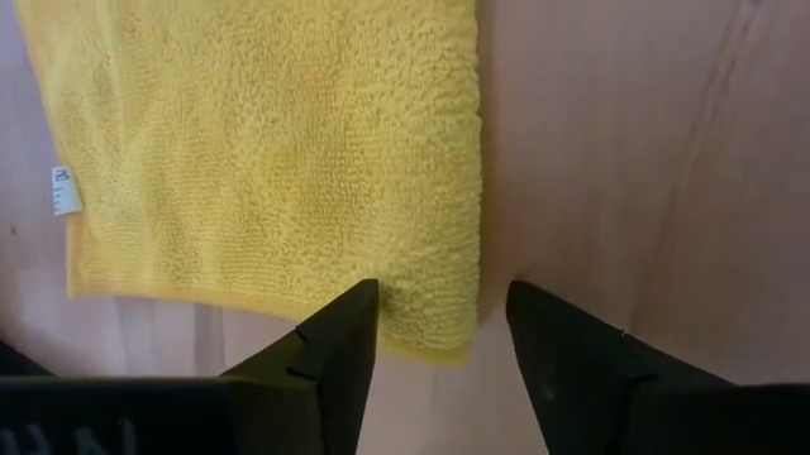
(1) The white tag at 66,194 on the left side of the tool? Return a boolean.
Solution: true
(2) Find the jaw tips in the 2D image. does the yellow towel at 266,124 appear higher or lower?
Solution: higher
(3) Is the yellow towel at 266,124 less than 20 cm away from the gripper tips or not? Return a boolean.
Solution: true
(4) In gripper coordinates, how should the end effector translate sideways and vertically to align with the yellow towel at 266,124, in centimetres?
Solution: left by 5 cm, up by 4 cm
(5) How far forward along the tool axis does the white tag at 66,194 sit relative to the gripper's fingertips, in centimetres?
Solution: ~8 cm
